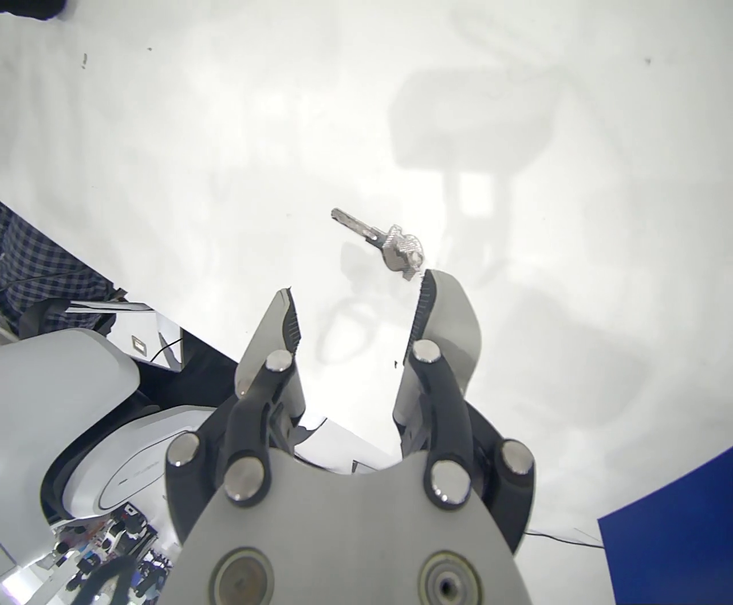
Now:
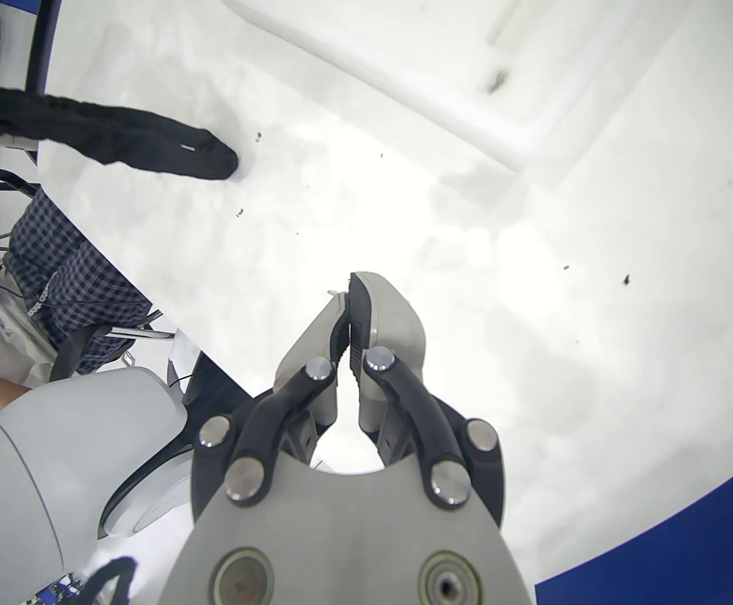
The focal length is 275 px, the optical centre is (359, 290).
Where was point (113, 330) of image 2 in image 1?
[73, 303]
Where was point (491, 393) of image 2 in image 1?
[496, 236]
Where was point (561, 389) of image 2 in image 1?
[623, 194]
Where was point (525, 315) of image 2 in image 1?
[537, 53]
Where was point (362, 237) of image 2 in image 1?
[233, 14]
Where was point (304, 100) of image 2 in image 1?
out of view
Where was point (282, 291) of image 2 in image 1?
[164, 162]
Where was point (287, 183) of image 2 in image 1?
out of view
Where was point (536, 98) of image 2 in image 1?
out of view
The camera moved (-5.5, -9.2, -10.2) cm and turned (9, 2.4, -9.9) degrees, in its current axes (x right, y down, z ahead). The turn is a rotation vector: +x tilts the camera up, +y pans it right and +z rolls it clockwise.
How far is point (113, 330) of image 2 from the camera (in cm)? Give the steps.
Match in image 1: (73, 303)
Lens distortion: too large to triangulate
Depth ~ 64.3 cm
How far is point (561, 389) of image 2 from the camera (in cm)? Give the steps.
Match in image 1: (623, 194)
Lens distortion: too large to triangulate
Depth ~ 23.2 cm
